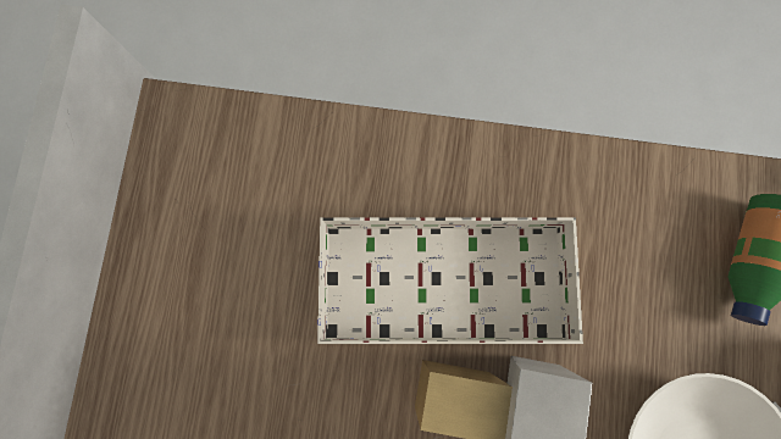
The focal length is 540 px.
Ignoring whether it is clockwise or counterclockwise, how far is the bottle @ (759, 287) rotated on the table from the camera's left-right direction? 69 deg
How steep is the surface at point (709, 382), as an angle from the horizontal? 58 deg
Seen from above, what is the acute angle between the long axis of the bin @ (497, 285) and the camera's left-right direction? 0 deg
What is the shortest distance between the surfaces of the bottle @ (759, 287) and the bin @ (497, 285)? 6.1 inches
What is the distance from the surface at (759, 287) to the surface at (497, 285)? 9.4 inches
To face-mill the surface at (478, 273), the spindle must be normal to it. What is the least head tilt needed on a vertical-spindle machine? 0 deg
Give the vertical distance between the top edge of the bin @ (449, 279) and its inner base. 2.0 inches
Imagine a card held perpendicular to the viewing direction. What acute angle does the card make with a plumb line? 81 deg
